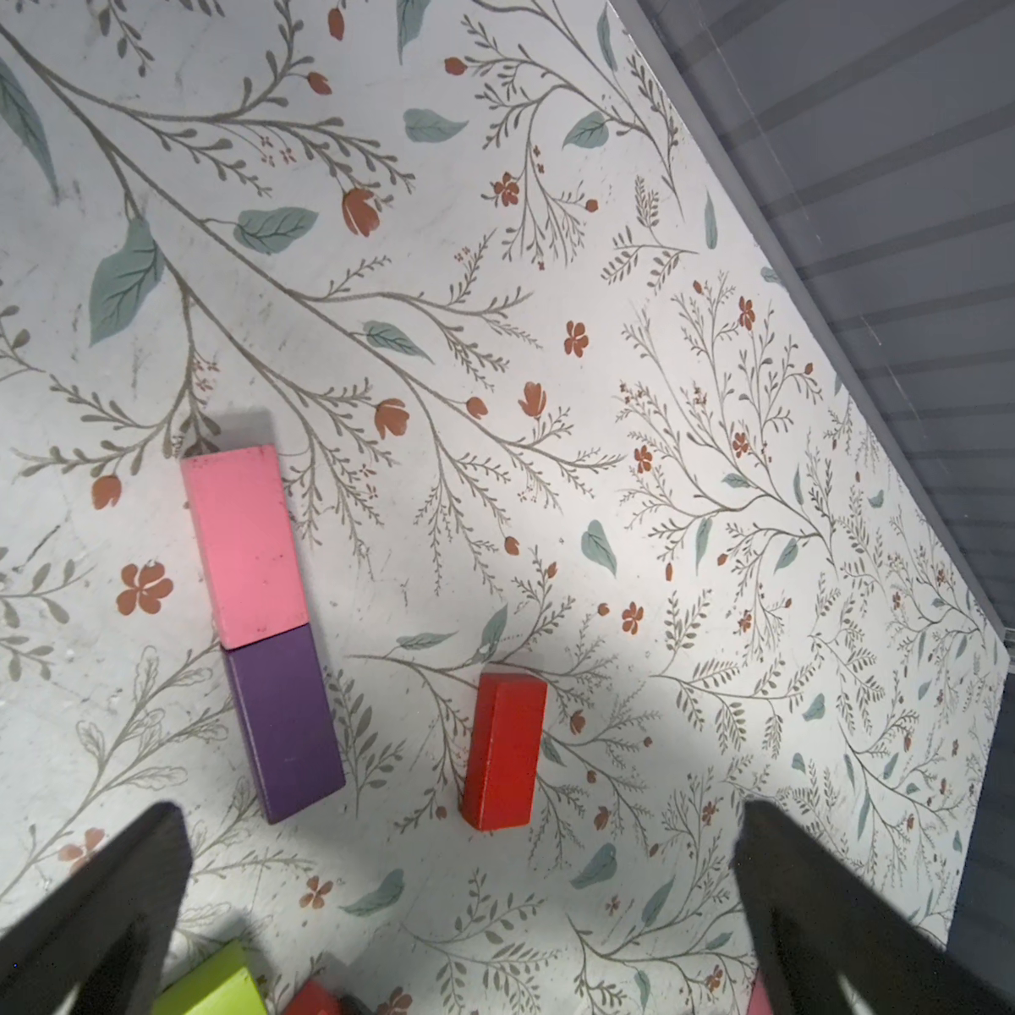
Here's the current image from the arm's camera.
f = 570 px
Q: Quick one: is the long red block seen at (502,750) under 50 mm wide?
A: yes
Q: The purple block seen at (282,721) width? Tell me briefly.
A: 29 mm or so.
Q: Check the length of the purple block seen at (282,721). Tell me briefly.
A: Best guess, 59 mm.
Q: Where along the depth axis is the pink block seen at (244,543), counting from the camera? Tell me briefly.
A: Estimated at 186 mm.
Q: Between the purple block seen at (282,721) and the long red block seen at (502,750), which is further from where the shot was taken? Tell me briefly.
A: the long red block
